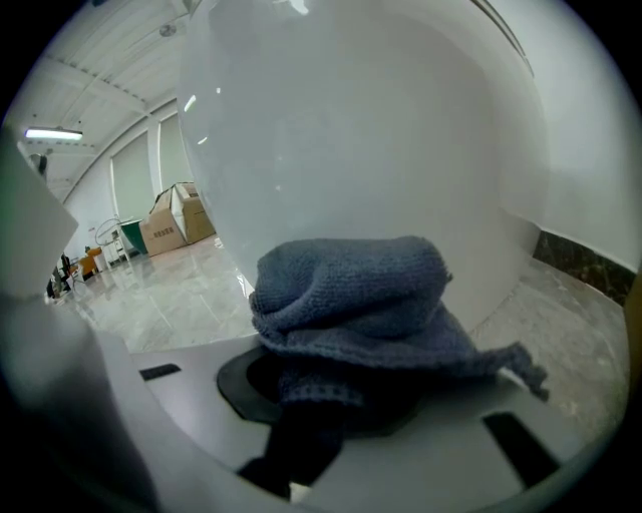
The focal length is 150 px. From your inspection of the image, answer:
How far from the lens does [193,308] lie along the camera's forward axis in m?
0.332

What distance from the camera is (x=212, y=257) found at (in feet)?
2.373

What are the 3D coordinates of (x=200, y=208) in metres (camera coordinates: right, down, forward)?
(-1.395, -0.495, 1.369)

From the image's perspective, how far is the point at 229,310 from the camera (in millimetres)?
327

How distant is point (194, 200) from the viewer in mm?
1256

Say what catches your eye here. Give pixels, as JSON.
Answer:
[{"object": "toilet", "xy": [371, 131]}, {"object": "shadowed cloth", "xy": [351, 292]}]

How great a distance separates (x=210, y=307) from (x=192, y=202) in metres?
1.547

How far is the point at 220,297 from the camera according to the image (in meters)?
0.378

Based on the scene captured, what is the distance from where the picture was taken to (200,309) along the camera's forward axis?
1.078 feet

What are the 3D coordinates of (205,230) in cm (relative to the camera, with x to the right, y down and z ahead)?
(-140.3, -26.2, 148.6)

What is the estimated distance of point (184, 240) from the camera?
4.050 feet

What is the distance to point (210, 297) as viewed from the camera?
377 mm
